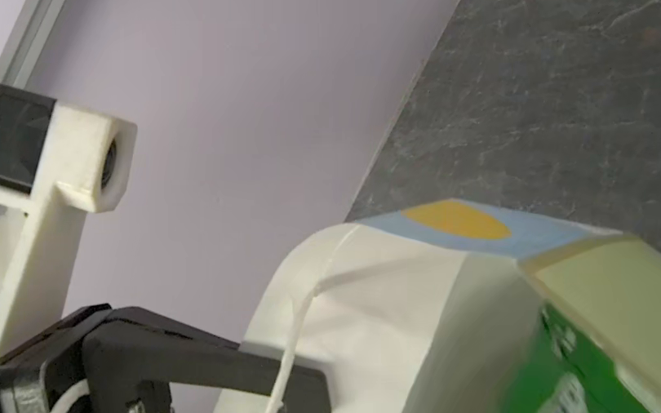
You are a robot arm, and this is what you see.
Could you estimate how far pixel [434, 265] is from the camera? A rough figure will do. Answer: Around 19 cm.
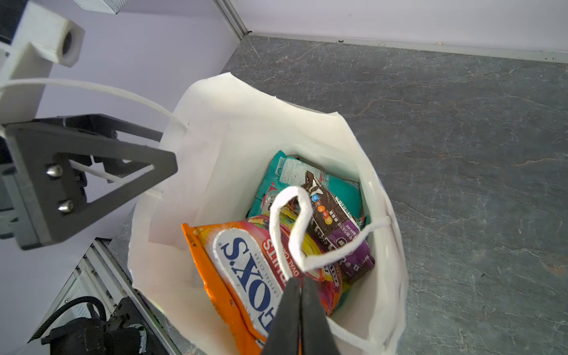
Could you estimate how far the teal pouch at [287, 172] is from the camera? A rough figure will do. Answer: Around 29 cm.
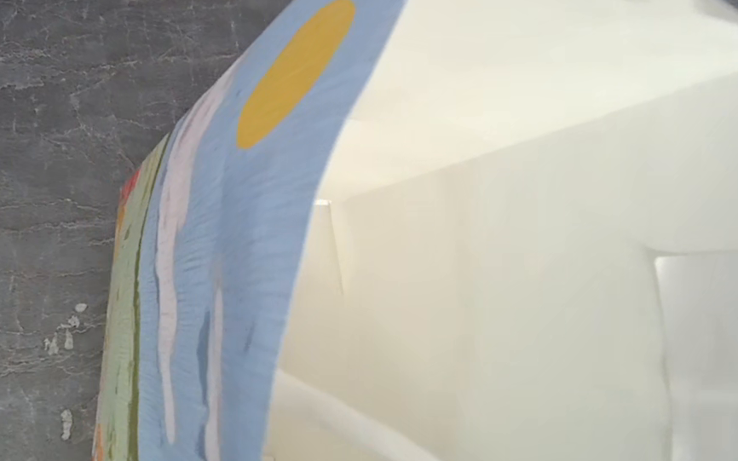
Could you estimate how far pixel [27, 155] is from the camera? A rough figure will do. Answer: Around 35 cm.
